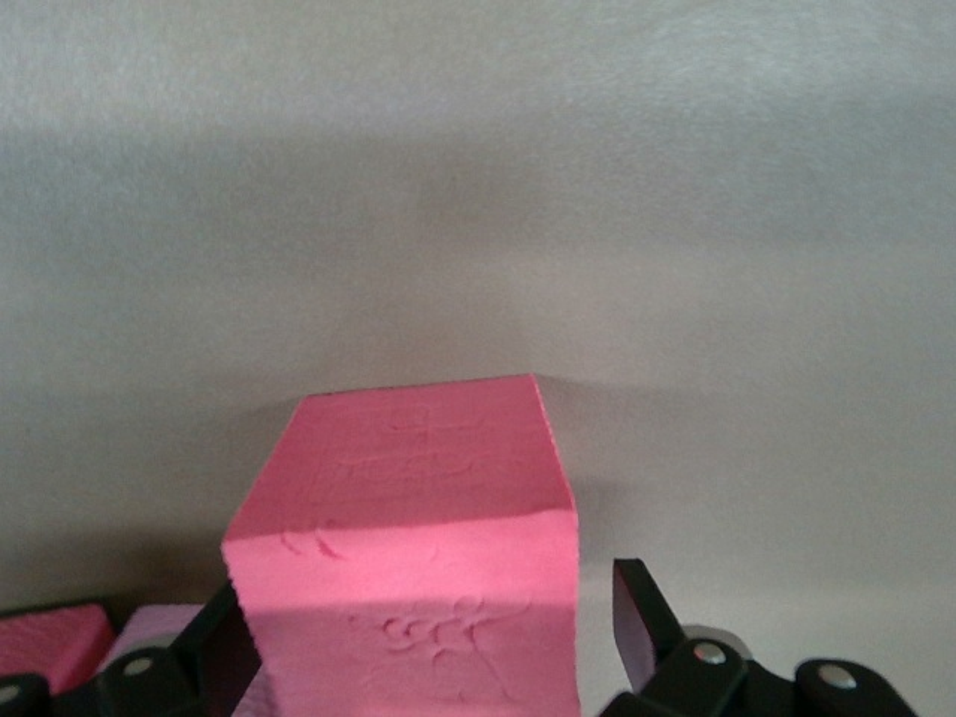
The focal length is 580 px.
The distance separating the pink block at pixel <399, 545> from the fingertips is 7 centimetres.
